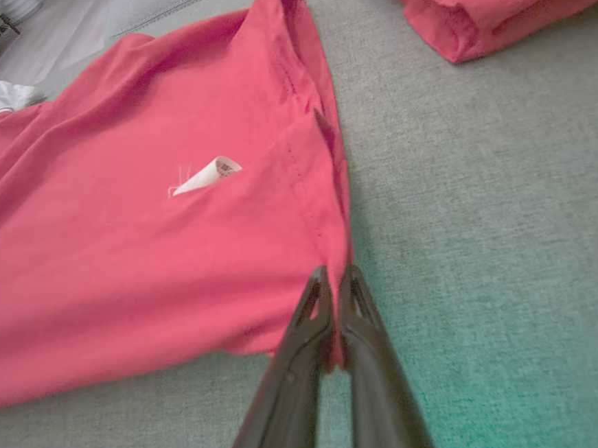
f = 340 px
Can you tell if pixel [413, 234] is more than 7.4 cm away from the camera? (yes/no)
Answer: yes
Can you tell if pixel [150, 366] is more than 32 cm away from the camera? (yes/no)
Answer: no
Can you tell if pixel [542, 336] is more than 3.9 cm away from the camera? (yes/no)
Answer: yes
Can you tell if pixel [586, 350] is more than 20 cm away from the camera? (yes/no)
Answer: no
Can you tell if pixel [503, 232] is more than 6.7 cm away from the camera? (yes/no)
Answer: yes
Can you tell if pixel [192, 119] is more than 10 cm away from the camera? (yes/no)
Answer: yes
